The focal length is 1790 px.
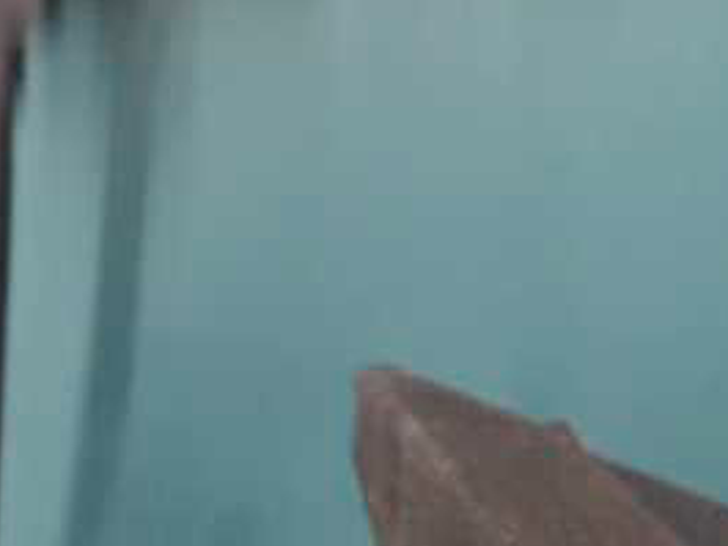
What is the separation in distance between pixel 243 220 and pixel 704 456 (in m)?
0.057

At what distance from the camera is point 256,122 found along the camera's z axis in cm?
19.6

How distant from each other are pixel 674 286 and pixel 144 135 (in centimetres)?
6.0

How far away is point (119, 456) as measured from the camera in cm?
19.0

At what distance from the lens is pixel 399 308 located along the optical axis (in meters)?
0.196

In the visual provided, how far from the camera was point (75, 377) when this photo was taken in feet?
0.626

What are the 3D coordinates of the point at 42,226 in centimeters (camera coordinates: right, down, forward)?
(-3.5, -0.5, 19.2)

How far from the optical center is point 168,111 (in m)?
0.195

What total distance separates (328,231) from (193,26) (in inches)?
1.06

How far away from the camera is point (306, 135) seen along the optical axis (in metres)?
0.197

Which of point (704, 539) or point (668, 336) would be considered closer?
point (704, 539)

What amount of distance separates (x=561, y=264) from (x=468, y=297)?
0.011 metres

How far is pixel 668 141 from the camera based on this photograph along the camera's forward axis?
202 millimetres

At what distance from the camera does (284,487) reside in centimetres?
19.2

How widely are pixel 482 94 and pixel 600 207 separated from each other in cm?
1.8

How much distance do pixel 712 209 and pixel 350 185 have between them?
40 millimetres

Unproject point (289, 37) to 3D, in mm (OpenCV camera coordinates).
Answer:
(-8, -26, 198)

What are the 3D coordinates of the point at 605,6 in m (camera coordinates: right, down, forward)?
(0.026, -0.029, 0.203)

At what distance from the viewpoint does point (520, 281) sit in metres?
0.198

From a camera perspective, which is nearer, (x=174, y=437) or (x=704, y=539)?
(x=704, y=539)

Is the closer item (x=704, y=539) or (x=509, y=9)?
(x=704, y=539)
